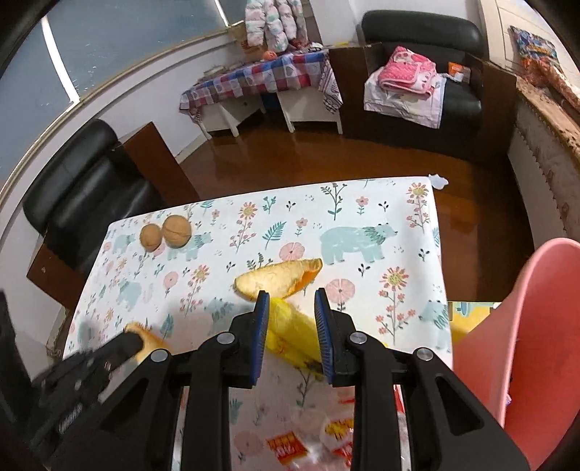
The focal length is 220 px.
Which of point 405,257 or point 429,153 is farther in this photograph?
point 429,153

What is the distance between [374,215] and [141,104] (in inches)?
73.49

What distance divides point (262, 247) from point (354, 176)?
87.9 centimetres

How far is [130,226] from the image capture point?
31.1 centimetres

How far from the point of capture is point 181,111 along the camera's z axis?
1521 millimetres

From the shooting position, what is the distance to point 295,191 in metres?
0.235

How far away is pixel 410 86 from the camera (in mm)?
676

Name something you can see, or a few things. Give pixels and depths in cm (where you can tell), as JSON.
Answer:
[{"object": "floral tablecloth", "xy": [363, 203], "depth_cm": 20.5}, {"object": "pink bin", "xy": [537, 326]}]

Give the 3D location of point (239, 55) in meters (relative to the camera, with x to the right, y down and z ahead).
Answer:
(-0.498, -1.787, 1.581)

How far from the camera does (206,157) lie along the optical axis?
5.211 feet

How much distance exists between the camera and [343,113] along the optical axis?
3.423 feet

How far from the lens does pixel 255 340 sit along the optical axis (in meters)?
0.082

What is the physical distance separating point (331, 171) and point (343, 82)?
0.478 metres

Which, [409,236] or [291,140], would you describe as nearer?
[409,236]

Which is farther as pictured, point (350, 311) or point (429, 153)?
point (429, 153)

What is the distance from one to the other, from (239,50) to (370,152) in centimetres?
184.5

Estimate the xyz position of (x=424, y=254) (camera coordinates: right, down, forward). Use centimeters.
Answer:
(10.6, 1.2, 15.5)

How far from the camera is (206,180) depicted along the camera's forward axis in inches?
53.36
